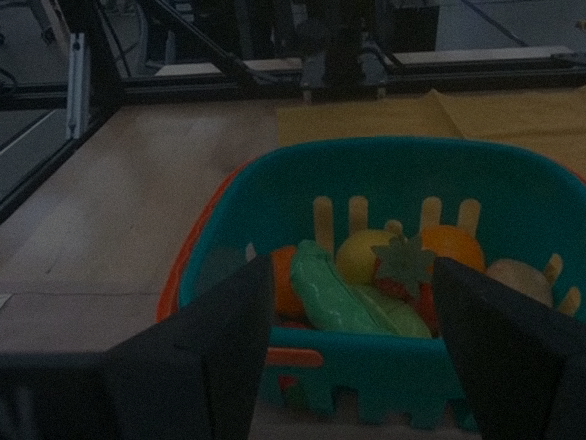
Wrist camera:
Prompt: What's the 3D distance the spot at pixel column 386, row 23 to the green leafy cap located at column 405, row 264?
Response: about 2.241 metres

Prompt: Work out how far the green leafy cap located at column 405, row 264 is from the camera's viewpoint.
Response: about 0.239 metres

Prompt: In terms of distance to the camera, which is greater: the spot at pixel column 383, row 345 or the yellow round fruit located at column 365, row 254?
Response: the yellow round fruit located at column 365, row 254

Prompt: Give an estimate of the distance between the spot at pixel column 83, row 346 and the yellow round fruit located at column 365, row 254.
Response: about 0.201 metres

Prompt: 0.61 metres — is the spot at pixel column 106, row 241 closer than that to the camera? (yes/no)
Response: yes

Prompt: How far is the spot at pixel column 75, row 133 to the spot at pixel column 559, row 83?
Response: about 0.665 metres

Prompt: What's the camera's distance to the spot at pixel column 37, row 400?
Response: about 0.037 metres

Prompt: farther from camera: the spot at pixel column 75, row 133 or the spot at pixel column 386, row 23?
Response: the spot at pixel column 386, row 23

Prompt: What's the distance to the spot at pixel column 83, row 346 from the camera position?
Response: about 0.279 metres

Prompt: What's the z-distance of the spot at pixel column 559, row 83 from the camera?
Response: about 0.538 metres

